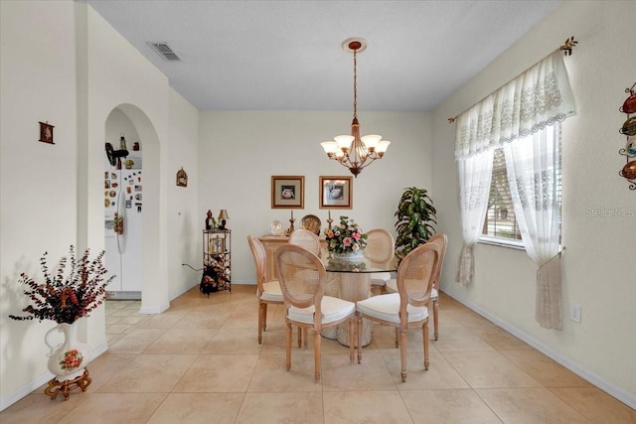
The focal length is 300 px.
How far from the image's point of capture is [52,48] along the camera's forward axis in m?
2.17

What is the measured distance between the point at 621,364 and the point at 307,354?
2172 mm

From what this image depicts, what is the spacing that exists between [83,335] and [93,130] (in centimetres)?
167

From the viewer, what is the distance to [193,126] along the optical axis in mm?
4809

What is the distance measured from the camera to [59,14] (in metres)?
2.24

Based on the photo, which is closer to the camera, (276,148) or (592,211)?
(592,211)

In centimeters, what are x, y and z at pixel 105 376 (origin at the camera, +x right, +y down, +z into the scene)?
(-159, 123, 227)

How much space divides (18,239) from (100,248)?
66 cm

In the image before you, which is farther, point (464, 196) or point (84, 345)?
point (464, 196)

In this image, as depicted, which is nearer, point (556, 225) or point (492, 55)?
point (556, 225)

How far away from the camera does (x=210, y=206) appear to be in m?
5.01

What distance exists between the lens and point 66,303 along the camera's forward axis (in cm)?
198

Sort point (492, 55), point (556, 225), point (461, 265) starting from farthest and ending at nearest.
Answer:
point (461, 265)
point (492, 55)
point (556, 225)

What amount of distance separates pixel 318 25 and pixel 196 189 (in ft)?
10.8

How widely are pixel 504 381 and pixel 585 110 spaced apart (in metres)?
2.06

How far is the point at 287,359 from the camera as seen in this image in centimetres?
234

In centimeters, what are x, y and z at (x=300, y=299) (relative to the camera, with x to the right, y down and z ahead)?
(-13, 65, 225)

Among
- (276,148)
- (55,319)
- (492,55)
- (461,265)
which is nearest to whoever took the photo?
(55,319)

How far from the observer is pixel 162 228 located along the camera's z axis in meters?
3.60

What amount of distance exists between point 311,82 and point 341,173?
1609 millimetres

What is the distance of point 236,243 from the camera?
198 inches

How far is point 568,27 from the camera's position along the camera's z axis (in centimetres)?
236

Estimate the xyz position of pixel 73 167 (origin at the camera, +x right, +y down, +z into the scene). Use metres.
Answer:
(-1.92, -0.35, 2.38)
